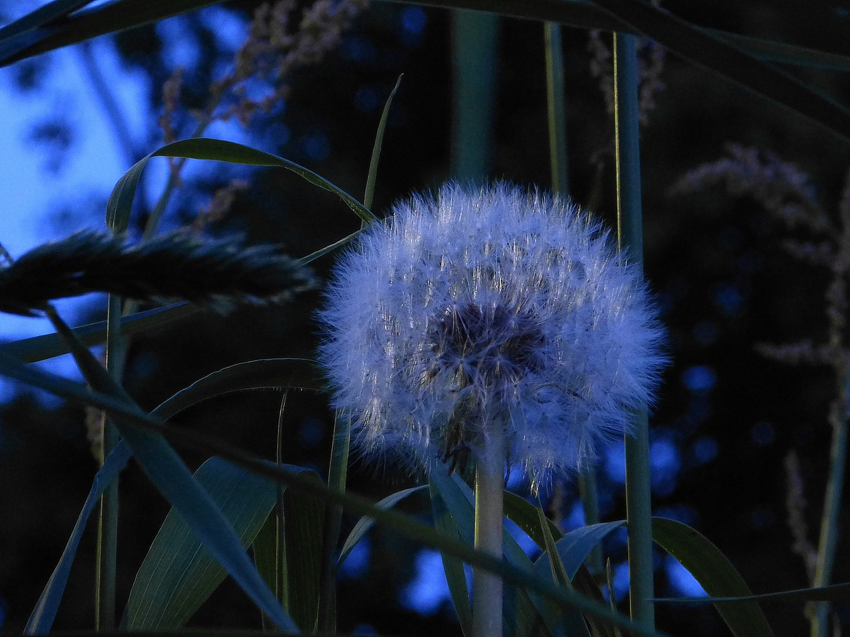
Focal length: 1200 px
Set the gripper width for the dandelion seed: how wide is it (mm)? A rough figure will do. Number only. 53
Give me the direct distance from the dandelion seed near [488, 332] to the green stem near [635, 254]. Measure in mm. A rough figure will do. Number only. 27
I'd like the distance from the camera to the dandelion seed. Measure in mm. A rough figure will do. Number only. 182
